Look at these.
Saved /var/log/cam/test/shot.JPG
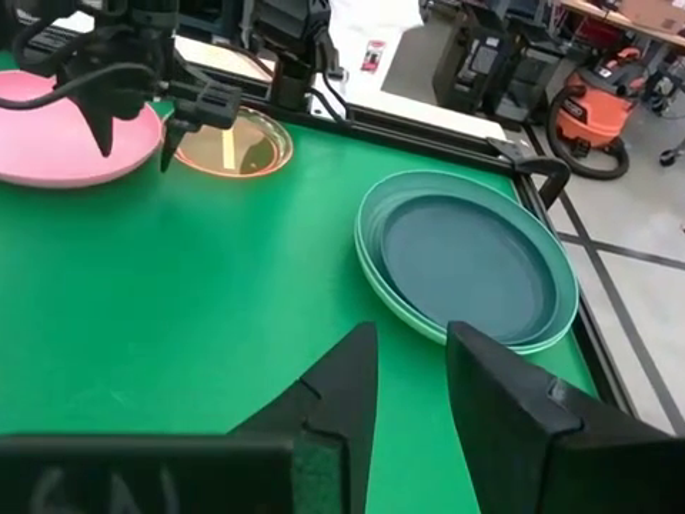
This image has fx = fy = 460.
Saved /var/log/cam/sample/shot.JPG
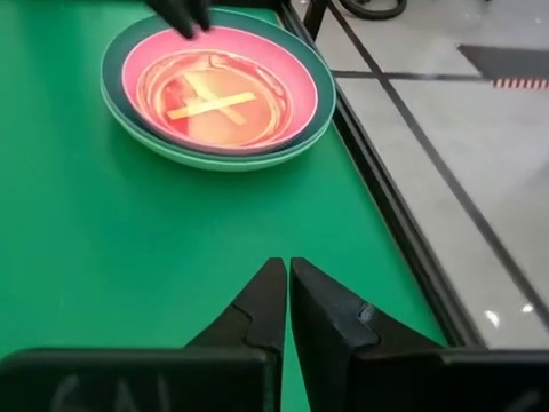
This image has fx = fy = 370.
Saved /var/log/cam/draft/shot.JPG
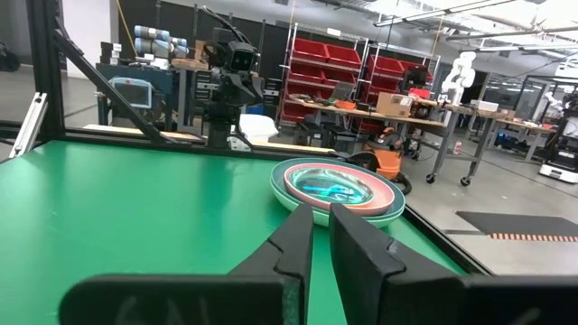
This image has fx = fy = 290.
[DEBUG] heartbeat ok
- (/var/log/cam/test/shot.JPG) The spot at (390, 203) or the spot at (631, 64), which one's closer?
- The spot at (390, 203)
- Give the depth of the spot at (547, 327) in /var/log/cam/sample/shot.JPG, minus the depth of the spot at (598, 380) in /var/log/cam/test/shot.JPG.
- 0.99 m
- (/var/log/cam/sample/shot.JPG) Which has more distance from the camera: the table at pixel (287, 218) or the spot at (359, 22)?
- The spot at (359, 22)
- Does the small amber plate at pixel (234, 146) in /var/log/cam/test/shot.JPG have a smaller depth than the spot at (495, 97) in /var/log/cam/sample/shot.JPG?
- Yes
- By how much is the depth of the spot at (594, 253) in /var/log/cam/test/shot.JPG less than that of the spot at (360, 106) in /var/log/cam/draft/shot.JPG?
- 1.29 m
